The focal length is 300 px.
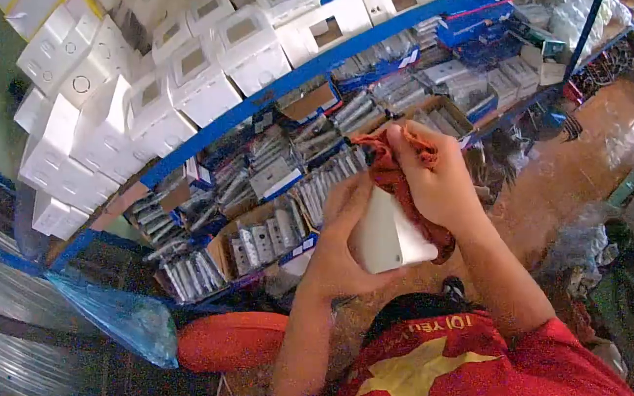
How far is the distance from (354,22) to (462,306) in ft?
1.792

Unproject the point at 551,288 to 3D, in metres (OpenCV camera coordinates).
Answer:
(0.852, 0.376, 0.841)

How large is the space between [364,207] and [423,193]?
0.067 meters

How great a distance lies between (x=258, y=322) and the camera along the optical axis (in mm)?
784

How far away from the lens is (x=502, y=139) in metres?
1.203

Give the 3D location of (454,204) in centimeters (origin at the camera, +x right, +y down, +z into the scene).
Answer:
(13.1, 0.9, 26.9)

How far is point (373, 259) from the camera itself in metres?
0.304

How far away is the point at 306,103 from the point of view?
31.53 inches

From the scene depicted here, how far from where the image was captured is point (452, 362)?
0.306 meters

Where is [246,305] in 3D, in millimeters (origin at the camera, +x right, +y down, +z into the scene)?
(-204, 302, 800)

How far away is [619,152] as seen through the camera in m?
1.155

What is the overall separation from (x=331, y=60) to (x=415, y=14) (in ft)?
0.483

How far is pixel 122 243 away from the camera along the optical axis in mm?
794

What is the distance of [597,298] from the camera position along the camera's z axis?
0.709 m

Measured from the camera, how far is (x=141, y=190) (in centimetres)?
79.6

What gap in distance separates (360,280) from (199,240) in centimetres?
70.4
